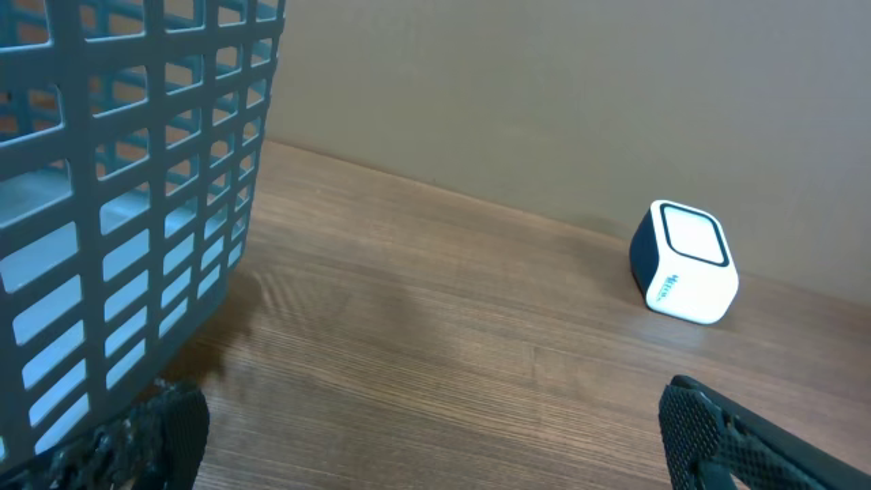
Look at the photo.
### In image terms, is the white barcode scanner left of the end effector? Answer yes or no.
no

### Does the TCP fall short of the white barcode scanner after 8 inches along its heading? Answer yes or no.
yes

